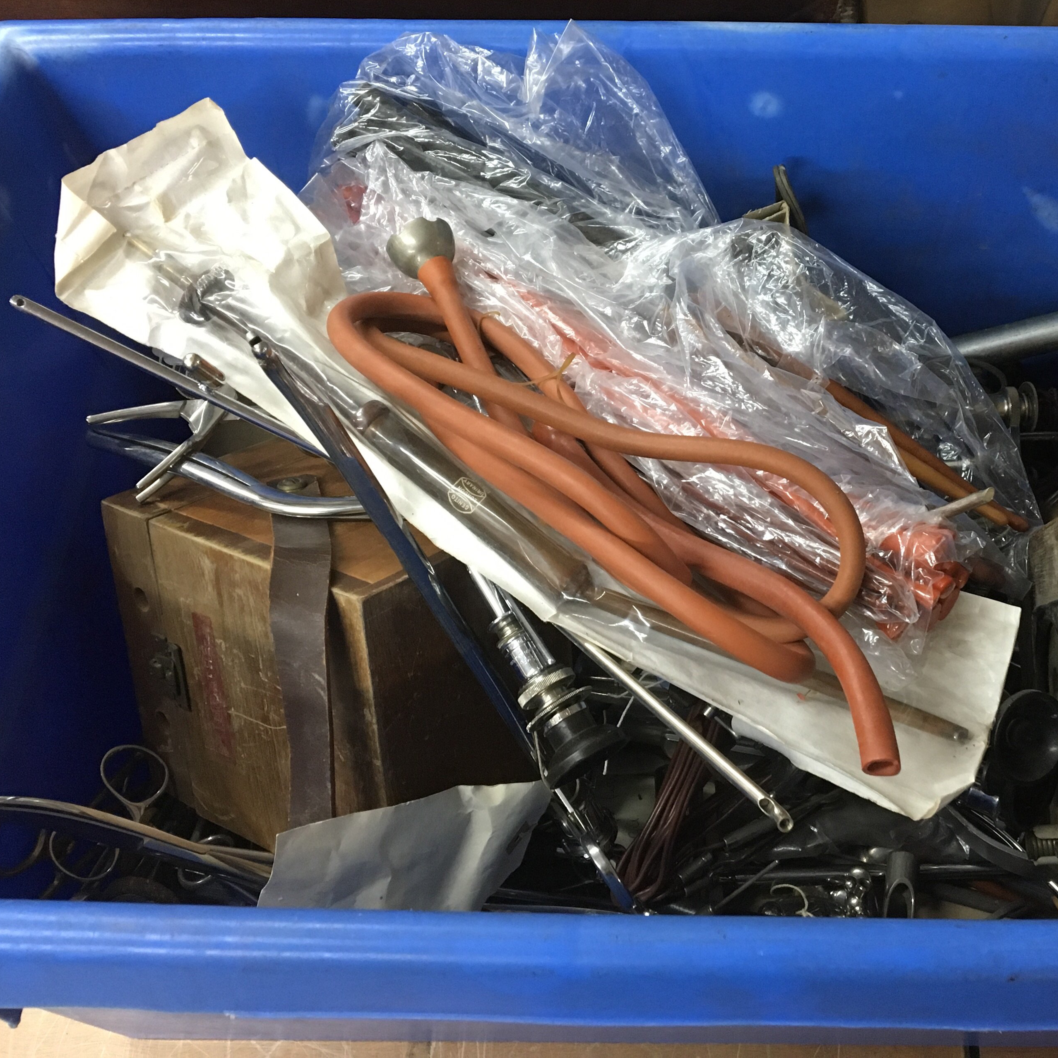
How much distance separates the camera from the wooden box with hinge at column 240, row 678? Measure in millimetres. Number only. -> 411
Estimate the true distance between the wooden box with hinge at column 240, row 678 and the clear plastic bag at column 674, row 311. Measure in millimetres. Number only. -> 165
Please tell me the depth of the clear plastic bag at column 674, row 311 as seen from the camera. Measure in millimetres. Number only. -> 418
